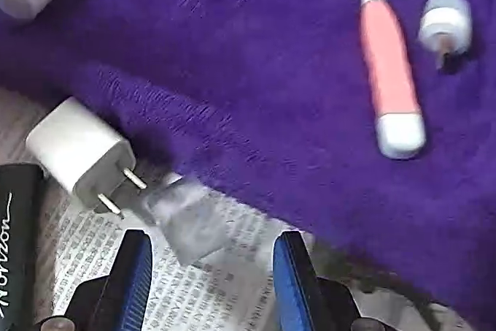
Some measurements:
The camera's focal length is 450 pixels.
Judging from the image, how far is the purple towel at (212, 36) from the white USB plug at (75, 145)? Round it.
around 3 inches
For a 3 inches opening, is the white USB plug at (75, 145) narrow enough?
yes
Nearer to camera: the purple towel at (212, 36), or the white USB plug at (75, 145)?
the white USB plug
